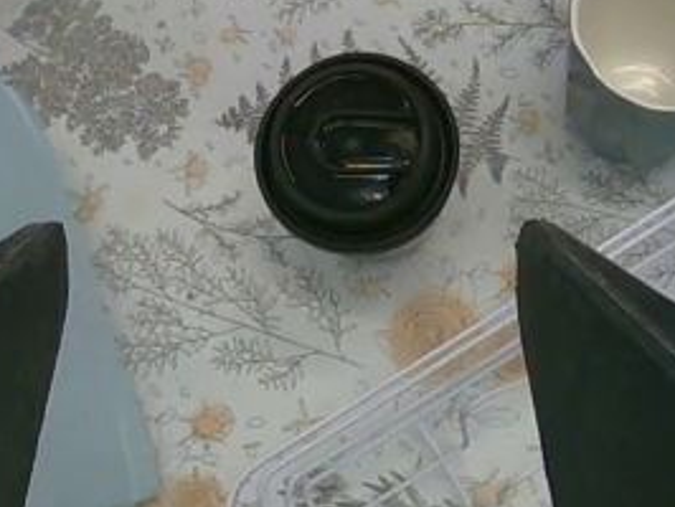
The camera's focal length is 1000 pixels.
If the image were flipped top-to-bottom, would the black lid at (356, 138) lie to the left or right of the grey handled mug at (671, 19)?

Left.

From the camera's view, which of the two is not the leftmost: the black lid or the grey handled mug?

The grey handled mug.

